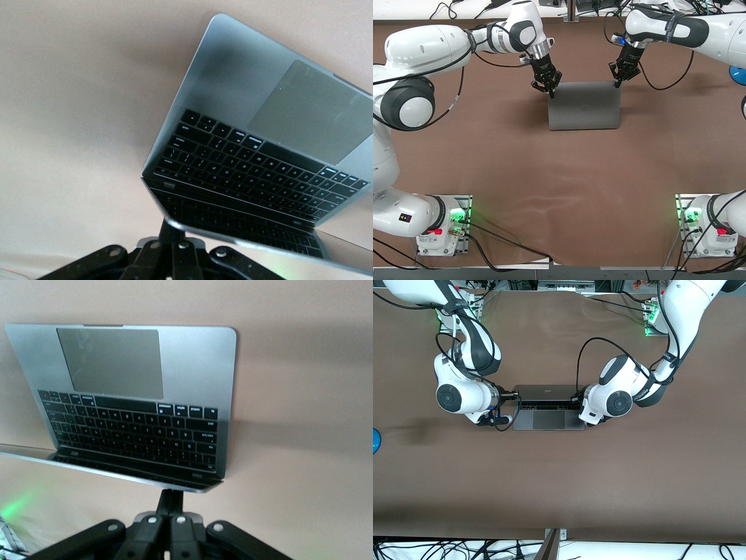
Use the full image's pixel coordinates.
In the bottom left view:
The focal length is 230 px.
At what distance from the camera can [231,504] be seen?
0.36 meters

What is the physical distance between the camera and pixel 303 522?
34.2 cm

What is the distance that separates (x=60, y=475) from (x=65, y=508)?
0.370 ft

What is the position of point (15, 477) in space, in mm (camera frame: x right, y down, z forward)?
(-391, 129, 506)

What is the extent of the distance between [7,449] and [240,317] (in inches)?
19.14

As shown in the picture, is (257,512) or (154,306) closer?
(154,306)

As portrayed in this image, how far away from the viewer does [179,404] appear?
28.3 centimetres

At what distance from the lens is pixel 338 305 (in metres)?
0.20

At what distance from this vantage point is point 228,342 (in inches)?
9.11

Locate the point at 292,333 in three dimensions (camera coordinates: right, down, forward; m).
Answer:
(0.102, -0.085, 0.218)

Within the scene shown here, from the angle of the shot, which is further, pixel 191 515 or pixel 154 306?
pixel 154 306

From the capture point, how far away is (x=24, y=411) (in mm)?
380

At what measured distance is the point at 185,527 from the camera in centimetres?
11.1

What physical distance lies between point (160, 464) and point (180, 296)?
9.06 inches

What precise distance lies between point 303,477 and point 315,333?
185mm

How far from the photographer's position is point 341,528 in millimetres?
327

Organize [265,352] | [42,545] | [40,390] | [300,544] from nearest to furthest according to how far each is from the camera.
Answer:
[265,352] < [40,390] < [300,544] < [42,545]

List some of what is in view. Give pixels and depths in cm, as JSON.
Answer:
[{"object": "keyboard", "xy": [134, 428], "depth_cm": 32.3}]
